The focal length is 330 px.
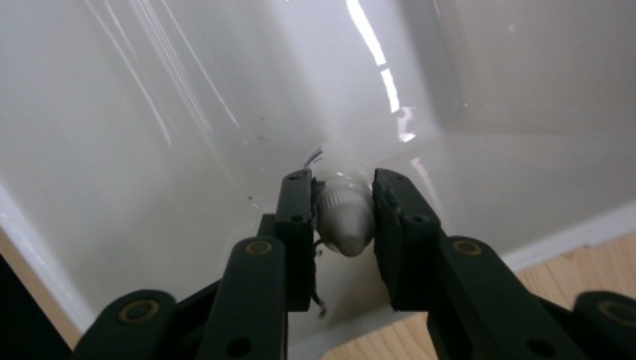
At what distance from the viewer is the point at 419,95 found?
0.194 m

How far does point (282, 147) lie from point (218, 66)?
0.060m

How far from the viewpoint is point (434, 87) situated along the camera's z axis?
0.193 m

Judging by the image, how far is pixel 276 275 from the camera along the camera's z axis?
63 mm

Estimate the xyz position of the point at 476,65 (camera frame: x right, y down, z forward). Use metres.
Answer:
(0.090, -0.065, 0.183)

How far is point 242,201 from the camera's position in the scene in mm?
207

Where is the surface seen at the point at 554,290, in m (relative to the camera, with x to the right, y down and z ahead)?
(0.166, 0.078, 0.226)

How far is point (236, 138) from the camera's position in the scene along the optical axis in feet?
0.650

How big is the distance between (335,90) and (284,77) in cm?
3.1

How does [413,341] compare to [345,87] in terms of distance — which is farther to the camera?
[413,341]

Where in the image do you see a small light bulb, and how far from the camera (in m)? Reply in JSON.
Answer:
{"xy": [344, 218], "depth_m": 0.091}

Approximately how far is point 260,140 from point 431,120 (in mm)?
104

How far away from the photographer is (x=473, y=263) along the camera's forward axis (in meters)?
0.066

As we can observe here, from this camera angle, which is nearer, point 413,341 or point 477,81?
point 477,81

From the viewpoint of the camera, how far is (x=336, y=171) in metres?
0.112

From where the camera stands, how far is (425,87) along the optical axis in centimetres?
19.3

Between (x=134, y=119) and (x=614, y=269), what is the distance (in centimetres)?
32.8
